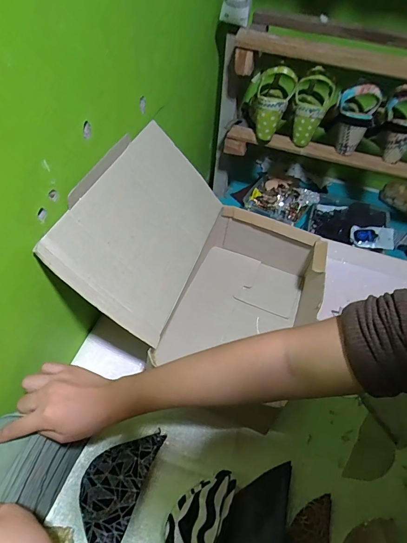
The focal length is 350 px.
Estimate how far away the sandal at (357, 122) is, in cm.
74.7
